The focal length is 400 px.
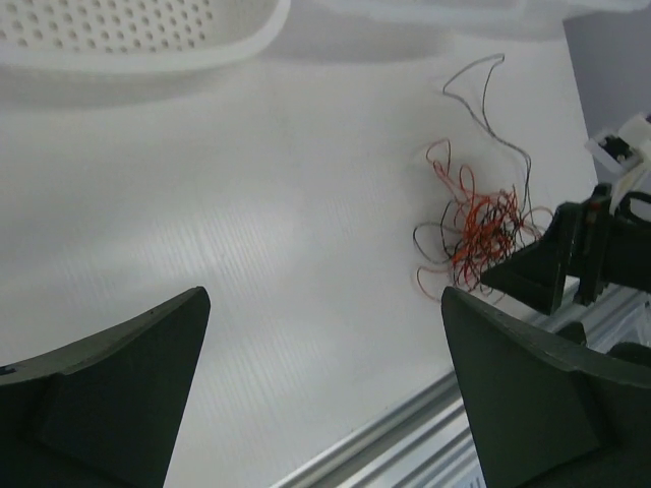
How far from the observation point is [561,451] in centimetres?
7.2

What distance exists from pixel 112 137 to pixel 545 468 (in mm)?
336

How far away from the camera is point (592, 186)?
61.0 centimetres

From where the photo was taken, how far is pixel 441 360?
45.3 cm

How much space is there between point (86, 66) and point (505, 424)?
0.265m

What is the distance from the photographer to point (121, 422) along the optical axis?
0.296 ft

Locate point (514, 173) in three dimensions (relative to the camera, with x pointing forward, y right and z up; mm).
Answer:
(518, 261, 105)

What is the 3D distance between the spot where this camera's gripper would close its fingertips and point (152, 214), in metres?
0.219

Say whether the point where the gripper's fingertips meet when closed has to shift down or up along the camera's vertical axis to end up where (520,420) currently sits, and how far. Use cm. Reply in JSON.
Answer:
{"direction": "down", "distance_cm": 2.1}

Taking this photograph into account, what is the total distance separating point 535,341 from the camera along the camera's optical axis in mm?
90

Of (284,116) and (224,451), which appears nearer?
(224,451)

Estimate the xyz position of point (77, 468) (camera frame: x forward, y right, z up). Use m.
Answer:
(0.076, -0.045, -0.041)

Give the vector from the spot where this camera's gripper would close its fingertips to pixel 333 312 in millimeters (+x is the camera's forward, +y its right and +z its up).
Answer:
(241, 18, -41)

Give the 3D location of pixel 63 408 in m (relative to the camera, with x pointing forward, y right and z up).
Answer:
(0.071, -0.045, -0.027)

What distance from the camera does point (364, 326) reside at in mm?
407

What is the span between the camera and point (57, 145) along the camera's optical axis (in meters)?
0.293

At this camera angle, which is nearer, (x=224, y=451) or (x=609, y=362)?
(x=609, y=362)

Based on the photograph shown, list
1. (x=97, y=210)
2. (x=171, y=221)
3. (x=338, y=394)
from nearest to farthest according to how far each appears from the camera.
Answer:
1. (x=97, y=210)
2. (x=171, y=221)
3. (x=338, y=394)

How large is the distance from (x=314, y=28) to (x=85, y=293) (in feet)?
1.028

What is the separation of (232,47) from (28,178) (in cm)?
17.2

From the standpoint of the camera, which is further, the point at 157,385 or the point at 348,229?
the point at 348,229

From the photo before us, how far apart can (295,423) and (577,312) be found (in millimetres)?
468

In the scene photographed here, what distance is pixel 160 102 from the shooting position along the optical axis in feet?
1.069

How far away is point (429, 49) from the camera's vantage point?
1.514ft

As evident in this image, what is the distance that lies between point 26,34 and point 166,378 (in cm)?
30.3

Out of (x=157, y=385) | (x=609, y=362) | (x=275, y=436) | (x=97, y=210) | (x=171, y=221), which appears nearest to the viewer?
(x=609, y=362)

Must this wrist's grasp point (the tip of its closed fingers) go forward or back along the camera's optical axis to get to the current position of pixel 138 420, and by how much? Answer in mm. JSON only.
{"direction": "back", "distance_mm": 52}
